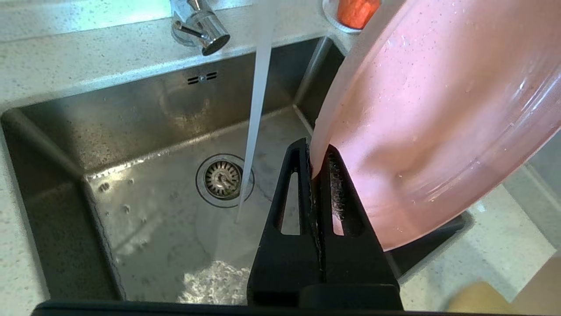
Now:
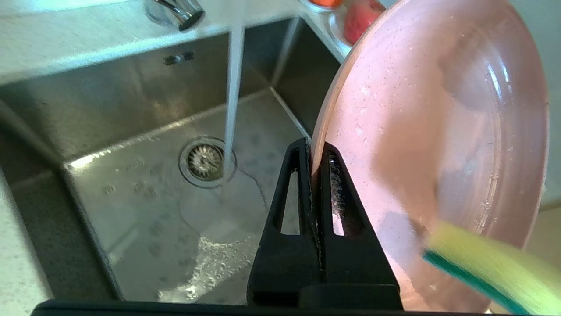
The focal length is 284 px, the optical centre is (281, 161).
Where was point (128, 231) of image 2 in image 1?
[142, 248]
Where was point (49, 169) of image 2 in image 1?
[70, 181]
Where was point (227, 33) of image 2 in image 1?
[252, 53]
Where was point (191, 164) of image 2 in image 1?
[208, 181]
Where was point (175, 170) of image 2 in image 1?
[192, 186]
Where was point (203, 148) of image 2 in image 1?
[221, 165]
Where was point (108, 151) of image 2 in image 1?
[128, 165]
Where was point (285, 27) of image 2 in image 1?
[312, 48]
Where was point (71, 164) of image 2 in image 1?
[91, 176]
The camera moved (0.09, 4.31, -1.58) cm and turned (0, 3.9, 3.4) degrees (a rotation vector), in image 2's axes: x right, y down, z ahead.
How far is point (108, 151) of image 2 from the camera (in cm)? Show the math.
In image 1: (128, 165)
Lens distortion: small
Corrected for the turn = (128, 165) rotated by (0, -3.9, -3.4) degrees = (103, 175)
Shift in y = 175 - 151 = 24 px
Pixels from centre = 175 - 161 = 14 px
Depth = (focal length · move down - pixels from centre · move ahead) / shift = (284 · 4.31 - 14 · (-1.58)) / 24 = (1224.04 - (-22.12)) / 24 = 1246.16 / 24 = 51.9 cm
